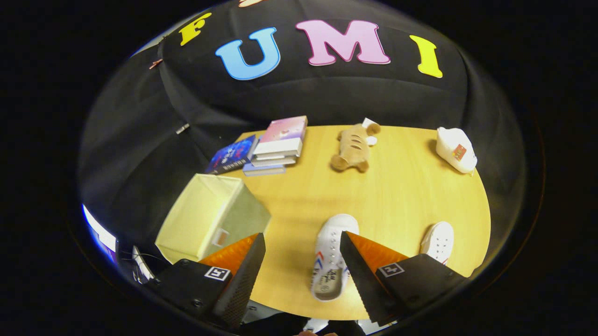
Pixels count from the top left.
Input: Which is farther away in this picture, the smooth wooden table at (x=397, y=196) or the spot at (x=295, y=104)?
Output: The spot at (x=295, y=104)
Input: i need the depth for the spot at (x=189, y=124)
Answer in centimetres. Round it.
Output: About 83cm
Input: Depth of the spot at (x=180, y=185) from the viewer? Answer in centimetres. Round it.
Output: About 81cm
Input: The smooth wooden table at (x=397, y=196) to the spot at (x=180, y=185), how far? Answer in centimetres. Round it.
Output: About 119cm
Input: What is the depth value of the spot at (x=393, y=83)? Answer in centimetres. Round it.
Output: About 47cm
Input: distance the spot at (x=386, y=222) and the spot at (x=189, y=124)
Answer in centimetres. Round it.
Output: About 126cm
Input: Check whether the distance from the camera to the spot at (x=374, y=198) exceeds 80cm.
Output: No
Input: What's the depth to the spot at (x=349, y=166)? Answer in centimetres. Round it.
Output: About 45cm
